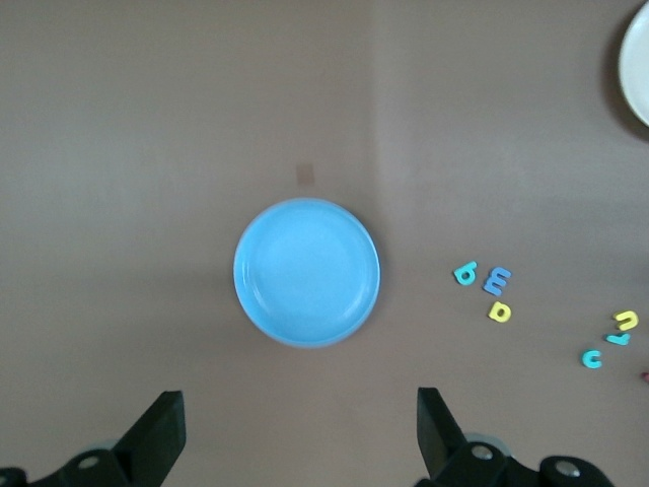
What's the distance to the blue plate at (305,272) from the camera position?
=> Depth: 54.7 cm.
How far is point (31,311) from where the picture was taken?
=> Looks like 58.6 cm.
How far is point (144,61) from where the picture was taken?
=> About 54.3 cm.
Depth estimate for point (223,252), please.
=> Depth: 55.8 cm.
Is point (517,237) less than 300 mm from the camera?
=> Nope.
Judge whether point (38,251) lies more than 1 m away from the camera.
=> Nope.
